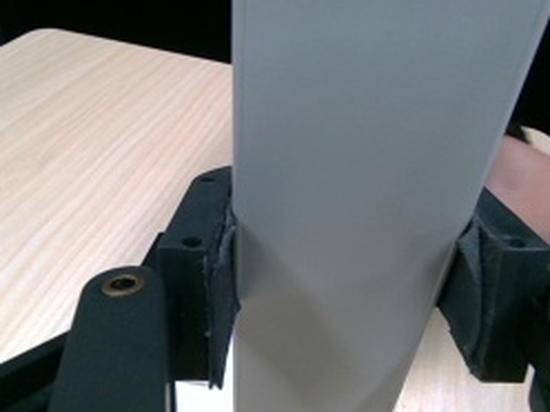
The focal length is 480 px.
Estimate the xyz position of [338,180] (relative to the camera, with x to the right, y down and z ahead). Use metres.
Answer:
(0.011, -0.004, 0.079)

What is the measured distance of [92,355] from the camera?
2.28 inches

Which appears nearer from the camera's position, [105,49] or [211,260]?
[211,260]

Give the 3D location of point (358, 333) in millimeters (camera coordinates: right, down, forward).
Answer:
(17, 26, 99)

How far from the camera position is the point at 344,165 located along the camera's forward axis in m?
0.077

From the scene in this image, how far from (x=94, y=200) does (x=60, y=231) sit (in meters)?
0.035

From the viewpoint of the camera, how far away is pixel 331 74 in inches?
2.71

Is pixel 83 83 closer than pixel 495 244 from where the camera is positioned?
No

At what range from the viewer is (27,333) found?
0.280m

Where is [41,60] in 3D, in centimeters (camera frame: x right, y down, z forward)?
(-25.5, -15.9, 52.3)

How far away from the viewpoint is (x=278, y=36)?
0.219 feet

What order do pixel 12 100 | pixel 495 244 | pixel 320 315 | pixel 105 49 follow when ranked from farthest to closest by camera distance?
1. pixel 105 49
2. pixel 12 100
3. pixel 320 315
4. pixel 495 244

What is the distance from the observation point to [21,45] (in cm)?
54.9

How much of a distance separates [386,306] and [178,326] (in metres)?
0.041

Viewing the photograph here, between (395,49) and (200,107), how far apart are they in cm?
41.3

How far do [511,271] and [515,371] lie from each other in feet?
0.062

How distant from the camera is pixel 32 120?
43.6 cm

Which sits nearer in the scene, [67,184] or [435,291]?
[435,291]

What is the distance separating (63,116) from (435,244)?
1.417 ft

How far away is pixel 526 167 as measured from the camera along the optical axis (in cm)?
25.1

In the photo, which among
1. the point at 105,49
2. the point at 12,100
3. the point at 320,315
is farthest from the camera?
the point at 105,49

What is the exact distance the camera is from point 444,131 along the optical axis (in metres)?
0.072

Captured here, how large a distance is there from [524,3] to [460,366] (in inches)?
10.02
